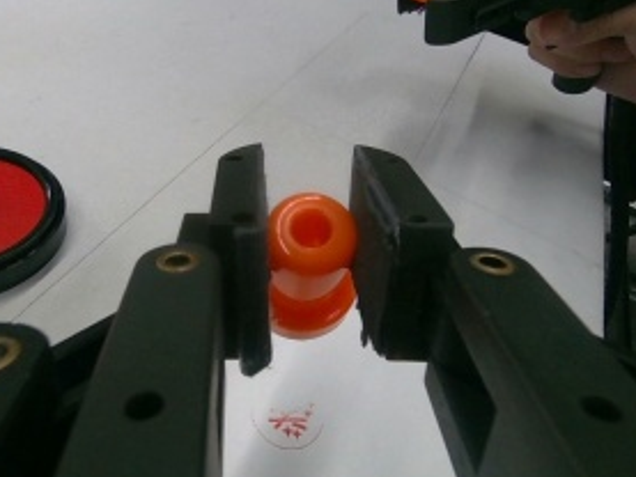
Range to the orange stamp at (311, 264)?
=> 0.096 m
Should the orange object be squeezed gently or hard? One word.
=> Gently
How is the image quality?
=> The photo is evenly lit but a little soft and grainy.
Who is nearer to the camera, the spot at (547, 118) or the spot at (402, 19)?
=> the spot at (547, 118)
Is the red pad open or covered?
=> open
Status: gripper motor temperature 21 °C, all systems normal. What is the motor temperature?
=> 21 °C
